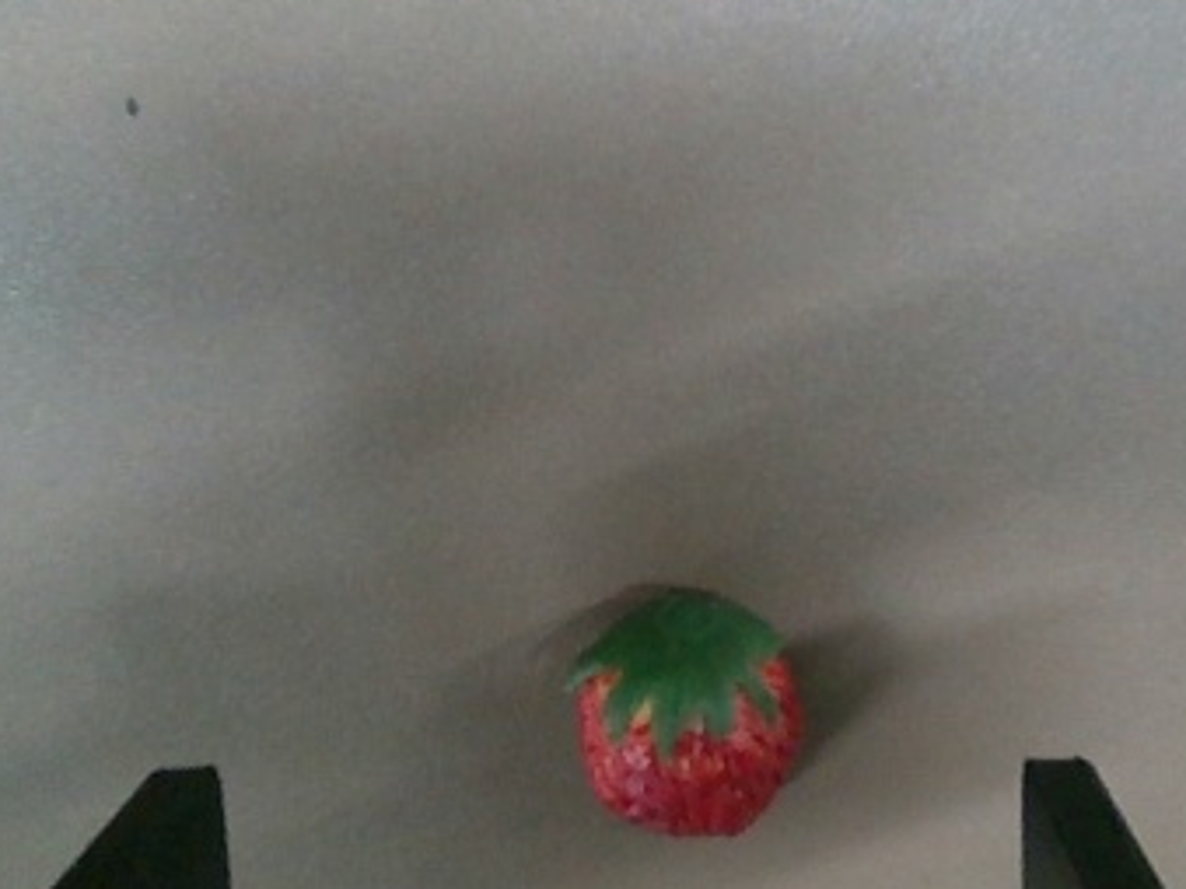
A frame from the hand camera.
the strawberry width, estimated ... 1.2 inches
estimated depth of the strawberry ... 7.2 inches
